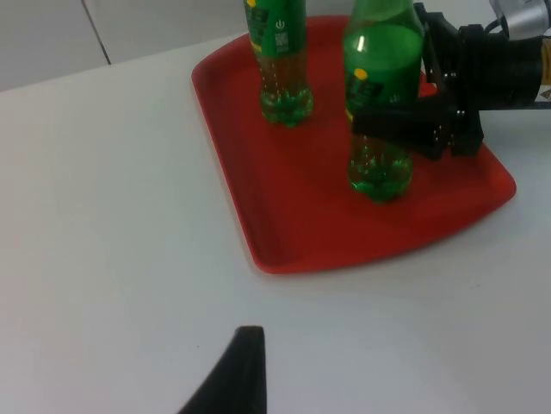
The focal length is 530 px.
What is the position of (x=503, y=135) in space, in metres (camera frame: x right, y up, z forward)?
(0.235, 0.085, 0.558)

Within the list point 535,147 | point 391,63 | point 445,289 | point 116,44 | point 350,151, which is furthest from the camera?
point 116,44

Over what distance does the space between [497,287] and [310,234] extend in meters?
0.17

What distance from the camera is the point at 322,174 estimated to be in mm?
545

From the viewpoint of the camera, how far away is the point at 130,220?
535 mm

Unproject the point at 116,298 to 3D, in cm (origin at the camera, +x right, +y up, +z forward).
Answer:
(-14.6, -7.4, 47.7)

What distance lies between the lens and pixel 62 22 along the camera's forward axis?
658 mm

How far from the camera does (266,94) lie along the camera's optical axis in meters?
0.57

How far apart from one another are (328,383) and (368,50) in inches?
9.93

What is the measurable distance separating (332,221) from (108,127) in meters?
0.31

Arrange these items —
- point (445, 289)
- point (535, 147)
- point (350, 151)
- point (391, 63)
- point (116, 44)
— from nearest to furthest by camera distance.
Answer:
point (391, 63), point (445, 289), point (350, 151), point (535, 147), point (116, 44)

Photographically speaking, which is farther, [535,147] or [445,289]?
[535,147]

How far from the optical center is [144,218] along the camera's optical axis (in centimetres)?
53.5

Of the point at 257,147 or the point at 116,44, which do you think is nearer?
the point at 257,147

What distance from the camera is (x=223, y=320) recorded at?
1.482ft

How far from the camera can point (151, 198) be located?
55.2 centimetres

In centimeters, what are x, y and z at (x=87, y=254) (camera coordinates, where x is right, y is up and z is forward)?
(-18.5, -3.7, 51.3)

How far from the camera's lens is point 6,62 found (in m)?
0.68

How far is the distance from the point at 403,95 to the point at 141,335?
292mm

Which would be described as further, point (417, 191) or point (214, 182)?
point (214, 182)

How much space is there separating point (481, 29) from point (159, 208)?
0.34 metres

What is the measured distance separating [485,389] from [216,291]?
230 mm

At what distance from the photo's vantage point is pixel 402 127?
0.41 m
